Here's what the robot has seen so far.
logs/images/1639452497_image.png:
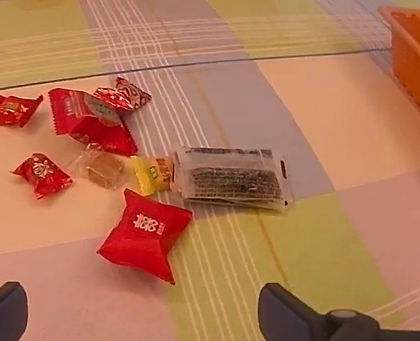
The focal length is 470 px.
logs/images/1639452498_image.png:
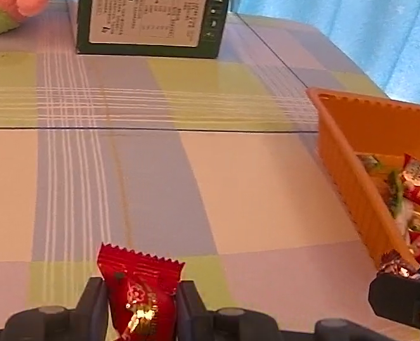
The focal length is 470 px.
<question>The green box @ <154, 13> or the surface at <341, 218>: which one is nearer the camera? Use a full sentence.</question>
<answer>Of the green box @ <154, 13> and the surface at <341, 218>, nearest the camera position is the surface at <341, 218>.</answer>
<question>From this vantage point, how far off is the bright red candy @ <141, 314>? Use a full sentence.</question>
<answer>The depth at the bright red candy @ <141, 314> is 5.6 in.</answer>
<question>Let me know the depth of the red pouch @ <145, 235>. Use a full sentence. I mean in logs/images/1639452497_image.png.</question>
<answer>The camera is separated from the red pouch @ <145, 235> by 11.0 in.</answer>
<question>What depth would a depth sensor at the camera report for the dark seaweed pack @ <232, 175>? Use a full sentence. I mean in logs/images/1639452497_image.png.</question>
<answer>The distance between the lens and the dark seaweed pack @ <232, 175> is 12.8 in.</answer>
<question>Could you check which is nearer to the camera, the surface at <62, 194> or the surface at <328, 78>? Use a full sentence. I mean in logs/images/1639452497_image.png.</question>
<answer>Checking the surface at <62, 194> against the surface at <328, 78>, the one with less depth is the surface at <62, 194>.</answer>
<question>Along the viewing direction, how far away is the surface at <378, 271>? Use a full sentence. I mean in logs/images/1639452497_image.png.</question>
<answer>The distance from the camera to the surface at <378, 271> is 12.4 in.</answer>
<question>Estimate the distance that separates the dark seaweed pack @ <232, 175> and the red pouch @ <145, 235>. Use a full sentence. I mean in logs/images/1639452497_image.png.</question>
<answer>Taking depth into account, the dark seaweed pack @ <232, 175> and the red pouch @ <145, 235> are 3.1 in apart.</answer>
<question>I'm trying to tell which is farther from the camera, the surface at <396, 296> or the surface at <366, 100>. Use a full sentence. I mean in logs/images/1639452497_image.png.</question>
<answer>In terms of distance to the camera, between the surface at <396, 296> and the surface at <366, 100> the larger belongs to the surface at <366, 100>.</answer>
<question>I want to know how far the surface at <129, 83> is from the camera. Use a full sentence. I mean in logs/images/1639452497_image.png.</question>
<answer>By my estimate, the surface at <129, 83> is 15.7 in from the camera.</answer>
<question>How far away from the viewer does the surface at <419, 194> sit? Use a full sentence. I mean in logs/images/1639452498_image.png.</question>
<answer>The picture puts the surface at <419, 194> at a depth of 19.2 in.</answer>
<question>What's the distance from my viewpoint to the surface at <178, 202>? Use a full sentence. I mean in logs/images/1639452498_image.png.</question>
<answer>Looking through the camera, the surface at <178, 202> is about 16.7 in away.</answer>
